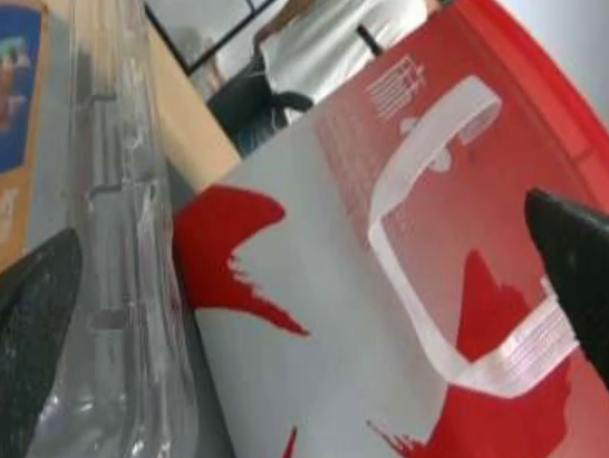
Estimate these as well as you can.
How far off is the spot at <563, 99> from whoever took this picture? 31.3 cm, roughly.
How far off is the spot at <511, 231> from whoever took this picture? 31.8 cm, roughly.
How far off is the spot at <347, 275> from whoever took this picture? 36.7 cm, roughly.
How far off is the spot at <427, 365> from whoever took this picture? 33.7 cm, roughly.
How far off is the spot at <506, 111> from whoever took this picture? 32.5 cm, roughly.
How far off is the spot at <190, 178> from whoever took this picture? 56.4 cm, roughly.
